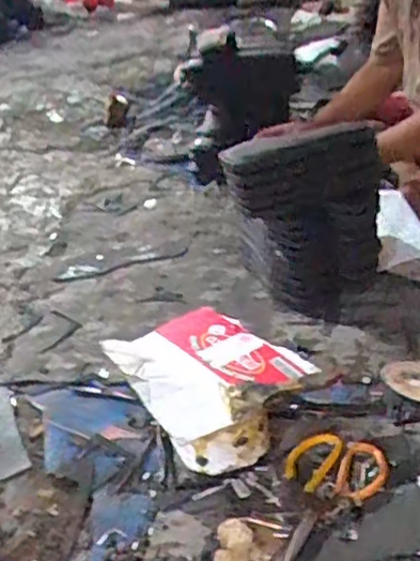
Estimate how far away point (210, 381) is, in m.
0.827
